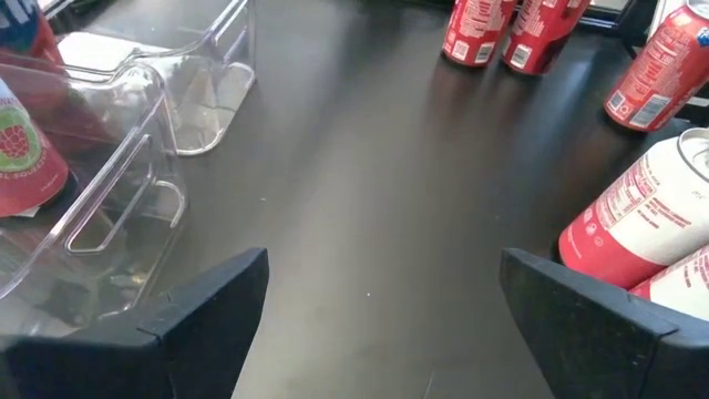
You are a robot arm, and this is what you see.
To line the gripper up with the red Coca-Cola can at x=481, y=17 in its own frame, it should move 12.3 cm right and 11.5 cm up.
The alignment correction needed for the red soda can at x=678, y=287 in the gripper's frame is 16.6 cm right and 5.4 cm down.
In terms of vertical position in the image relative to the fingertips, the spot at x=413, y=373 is further down.
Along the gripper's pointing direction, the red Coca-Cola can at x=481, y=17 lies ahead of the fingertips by 33.8 cm.
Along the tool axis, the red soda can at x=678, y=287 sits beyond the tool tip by 7.2 cm.
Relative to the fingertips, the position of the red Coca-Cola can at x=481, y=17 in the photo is higher.
